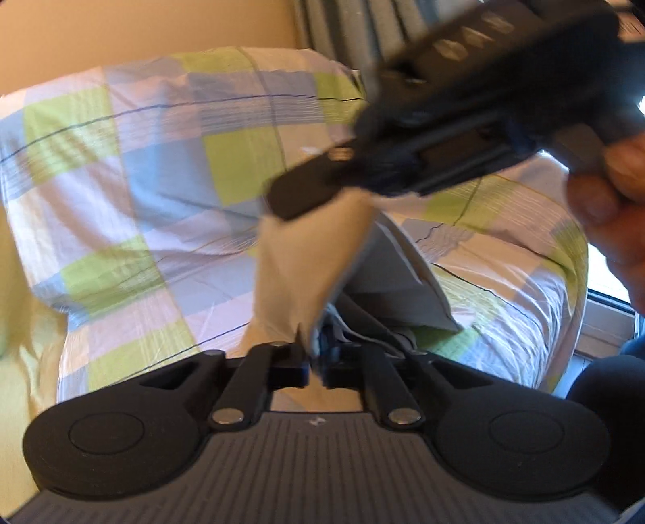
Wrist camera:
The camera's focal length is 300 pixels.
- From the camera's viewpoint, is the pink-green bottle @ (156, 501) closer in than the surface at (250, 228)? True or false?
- I can't find the pink-green bottle in this picture.
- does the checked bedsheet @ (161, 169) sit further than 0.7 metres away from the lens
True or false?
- false
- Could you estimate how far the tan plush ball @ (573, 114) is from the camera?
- This image doesn't seem to have a tan plush ball in it.
